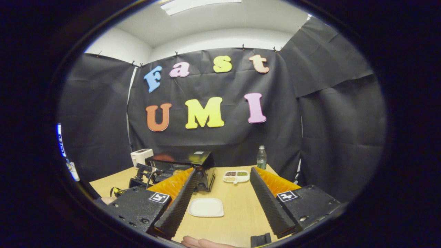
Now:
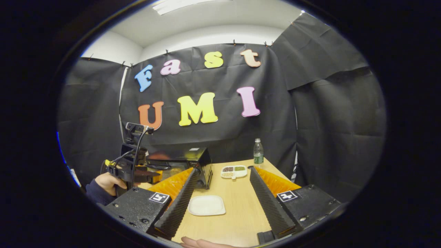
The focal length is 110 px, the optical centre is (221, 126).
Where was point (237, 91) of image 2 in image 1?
[245, 96]
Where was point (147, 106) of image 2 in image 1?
[155, 107]
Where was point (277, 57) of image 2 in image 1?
[285, 63]
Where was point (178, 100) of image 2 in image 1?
[186, 102]
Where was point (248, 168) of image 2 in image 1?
[250, 171]
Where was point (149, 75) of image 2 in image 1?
[158, 77]
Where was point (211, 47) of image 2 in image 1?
[220, 51]
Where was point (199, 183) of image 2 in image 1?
[201, 185]
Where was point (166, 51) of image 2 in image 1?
[176, 53]
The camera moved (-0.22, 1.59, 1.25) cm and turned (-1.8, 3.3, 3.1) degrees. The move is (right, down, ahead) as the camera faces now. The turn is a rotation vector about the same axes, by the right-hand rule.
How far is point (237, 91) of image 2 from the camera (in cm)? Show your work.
Match in image 1: (245, 96)
Lens distortion: too large to triangulate
Depth: about 95.8 cm
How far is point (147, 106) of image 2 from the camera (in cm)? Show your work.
Match in image 1: (155, 107)
Lens distortion: too large to triangulate
Depth: about 96.0 cm
